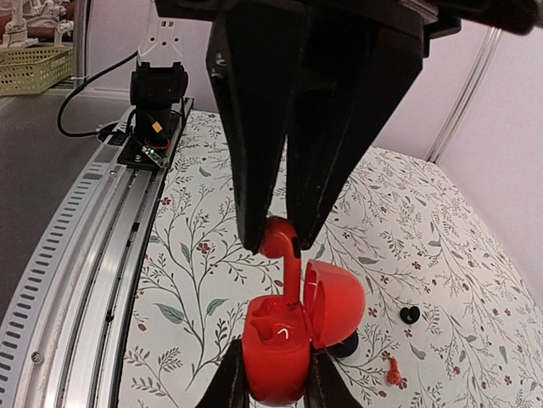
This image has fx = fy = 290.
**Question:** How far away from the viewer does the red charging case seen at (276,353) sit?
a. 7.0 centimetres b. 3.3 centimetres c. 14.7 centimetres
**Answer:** a

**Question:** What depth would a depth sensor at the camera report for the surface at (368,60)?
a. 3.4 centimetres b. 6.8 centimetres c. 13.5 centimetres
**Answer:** b

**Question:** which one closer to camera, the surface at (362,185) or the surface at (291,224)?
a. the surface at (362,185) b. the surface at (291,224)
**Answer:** b

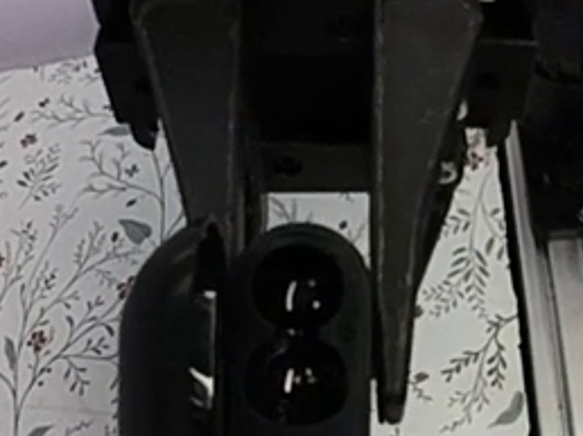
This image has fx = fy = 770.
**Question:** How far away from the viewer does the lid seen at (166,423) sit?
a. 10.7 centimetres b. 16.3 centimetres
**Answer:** a

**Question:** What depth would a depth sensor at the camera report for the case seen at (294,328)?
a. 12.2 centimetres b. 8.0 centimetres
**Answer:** a

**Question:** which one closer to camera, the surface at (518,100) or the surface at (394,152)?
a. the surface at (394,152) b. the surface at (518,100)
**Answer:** a

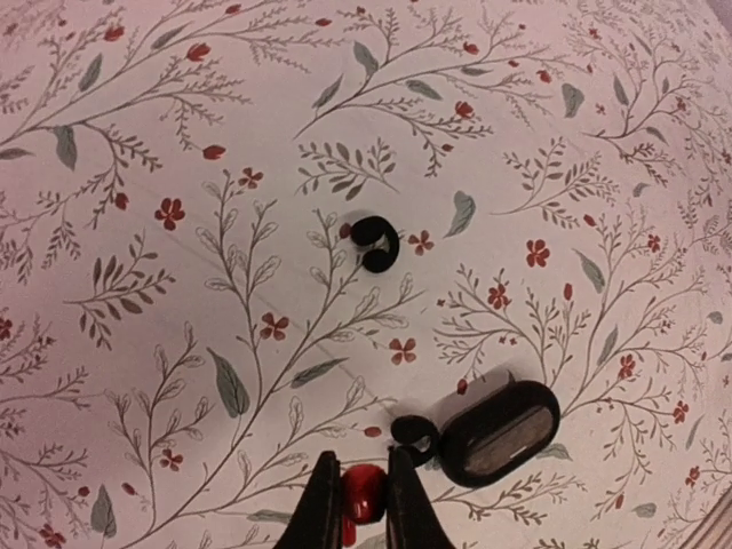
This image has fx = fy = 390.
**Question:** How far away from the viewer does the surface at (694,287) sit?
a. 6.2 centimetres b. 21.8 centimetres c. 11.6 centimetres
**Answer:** b

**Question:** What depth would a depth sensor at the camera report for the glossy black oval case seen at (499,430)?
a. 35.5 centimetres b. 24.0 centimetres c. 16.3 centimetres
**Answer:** c

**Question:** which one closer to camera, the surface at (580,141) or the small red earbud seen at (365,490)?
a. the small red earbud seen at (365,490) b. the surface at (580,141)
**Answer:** a

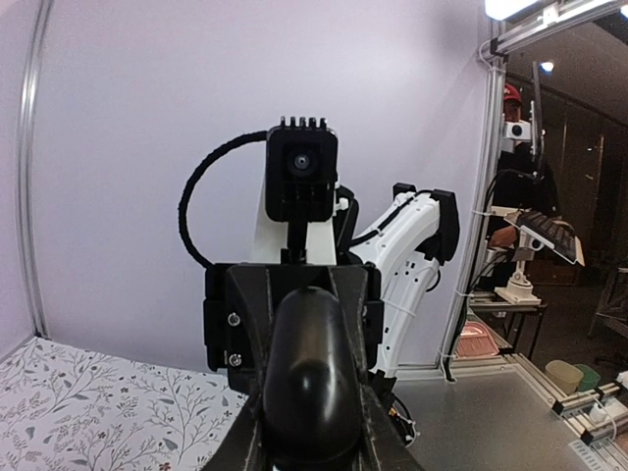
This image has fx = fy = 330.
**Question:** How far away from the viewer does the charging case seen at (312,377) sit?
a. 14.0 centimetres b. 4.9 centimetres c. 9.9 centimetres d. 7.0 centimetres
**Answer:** d

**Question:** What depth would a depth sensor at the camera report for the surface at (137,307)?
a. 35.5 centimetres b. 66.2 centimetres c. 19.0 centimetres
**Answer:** b

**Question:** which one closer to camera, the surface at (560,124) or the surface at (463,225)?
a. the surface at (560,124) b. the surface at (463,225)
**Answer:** b

